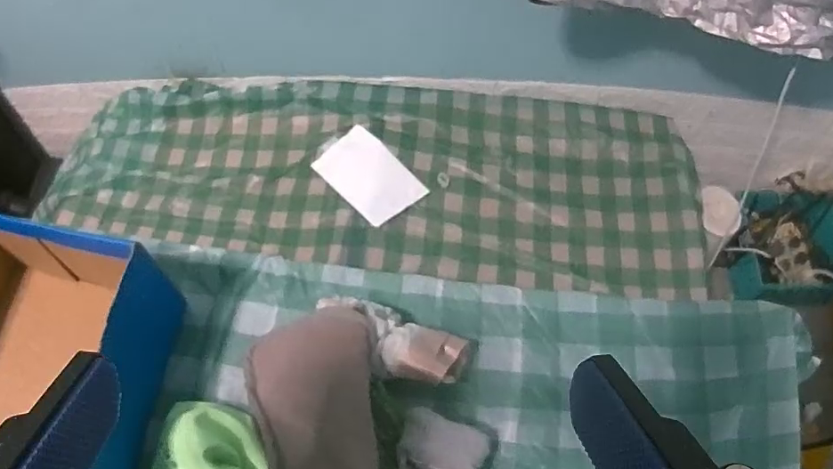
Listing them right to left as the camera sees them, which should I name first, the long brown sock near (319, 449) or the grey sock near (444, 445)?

The grey sock.

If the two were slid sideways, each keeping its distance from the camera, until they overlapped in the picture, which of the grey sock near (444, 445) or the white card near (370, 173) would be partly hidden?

The white card.

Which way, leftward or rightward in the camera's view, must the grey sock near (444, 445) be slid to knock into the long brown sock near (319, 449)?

Leftward.

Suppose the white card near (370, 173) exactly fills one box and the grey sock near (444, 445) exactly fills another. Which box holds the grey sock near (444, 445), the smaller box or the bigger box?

The smaller box.

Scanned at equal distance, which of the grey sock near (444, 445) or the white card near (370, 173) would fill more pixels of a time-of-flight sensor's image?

The white card.

